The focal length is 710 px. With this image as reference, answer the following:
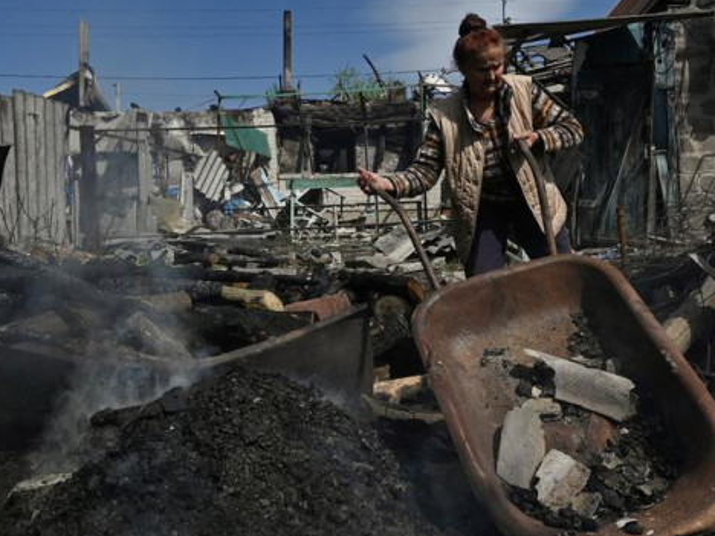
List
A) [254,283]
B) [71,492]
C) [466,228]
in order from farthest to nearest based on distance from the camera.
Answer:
[254,283]
[466,228]
[71,492]

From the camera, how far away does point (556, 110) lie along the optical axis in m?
3.38

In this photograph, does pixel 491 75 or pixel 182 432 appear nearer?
pixel 182 432

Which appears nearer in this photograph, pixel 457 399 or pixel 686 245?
pixel 457 399

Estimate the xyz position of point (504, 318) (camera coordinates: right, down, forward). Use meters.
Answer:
(0.61, 0.20, 2.91)

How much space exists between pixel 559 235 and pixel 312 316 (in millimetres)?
1359

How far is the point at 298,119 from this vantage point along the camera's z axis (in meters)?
20.8

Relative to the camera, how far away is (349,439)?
2.62m

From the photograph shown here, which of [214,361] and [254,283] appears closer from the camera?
[214,361]

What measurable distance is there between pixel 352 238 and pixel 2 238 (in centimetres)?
678

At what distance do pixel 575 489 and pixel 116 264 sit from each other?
344 cm

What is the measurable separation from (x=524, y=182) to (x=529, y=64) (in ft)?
26.6

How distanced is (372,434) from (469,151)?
145 cm

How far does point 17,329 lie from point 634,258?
4517 millimetres

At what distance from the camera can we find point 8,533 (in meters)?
2.14

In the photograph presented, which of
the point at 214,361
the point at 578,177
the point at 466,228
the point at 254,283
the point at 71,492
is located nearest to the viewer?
the point at 71,492

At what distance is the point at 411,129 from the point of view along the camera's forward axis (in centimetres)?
2099

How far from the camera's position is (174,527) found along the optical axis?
210 centimetres

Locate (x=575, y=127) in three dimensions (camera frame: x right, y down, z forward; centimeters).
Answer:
(106, -68, 336)

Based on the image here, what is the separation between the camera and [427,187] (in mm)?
3636

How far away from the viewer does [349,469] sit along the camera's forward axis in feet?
7.98

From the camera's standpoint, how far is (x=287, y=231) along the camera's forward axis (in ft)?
48.5

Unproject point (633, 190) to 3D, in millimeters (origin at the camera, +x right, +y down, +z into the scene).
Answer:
(3732, -1056, 9406)
